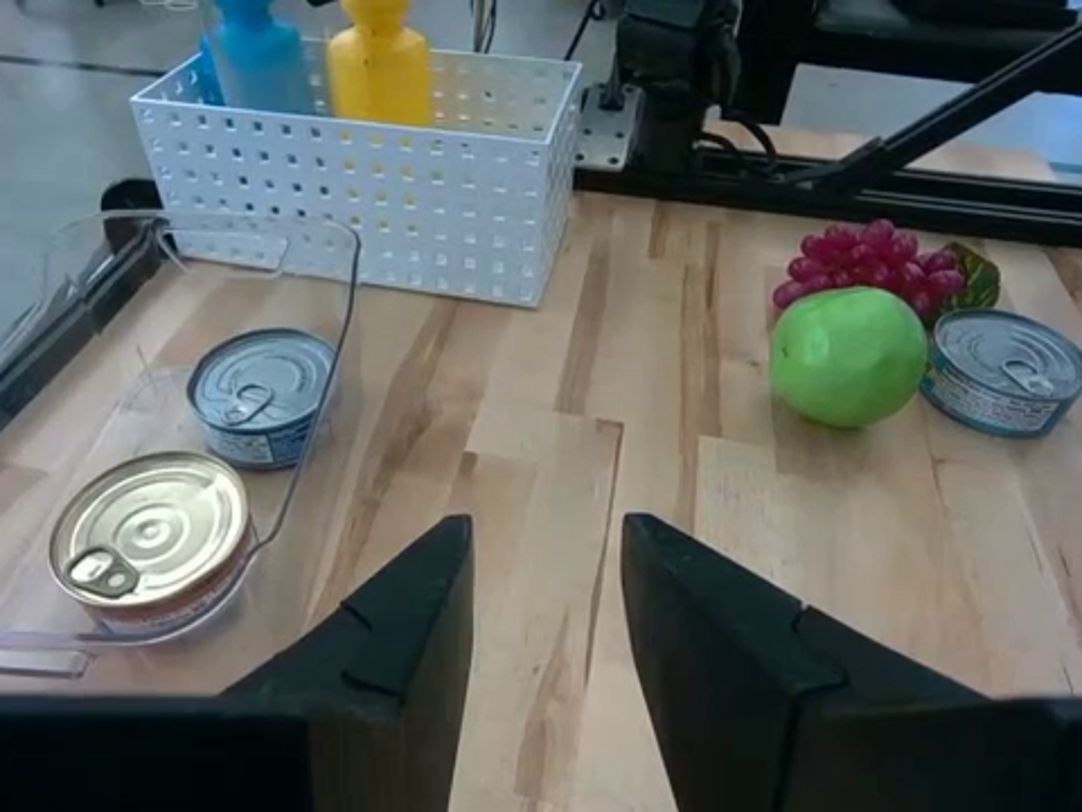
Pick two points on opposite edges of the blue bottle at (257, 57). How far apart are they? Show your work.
Real size ≈ 6.5 cm
Edge pixels: (210, 57), (305, 57)
Apparent size = 305 - 210 = 95 px
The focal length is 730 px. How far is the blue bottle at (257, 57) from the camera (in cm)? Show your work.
Depth = focal length * real size / apparent size = 730 * 6.5 / 95 = 49.9 cm
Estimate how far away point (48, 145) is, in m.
2.677
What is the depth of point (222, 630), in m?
0.338
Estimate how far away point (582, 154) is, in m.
0.640
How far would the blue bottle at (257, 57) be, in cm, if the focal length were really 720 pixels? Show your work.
Depth = focal length * real size / apparent size = 720 * 6.5 / 95 = 49.3 cm
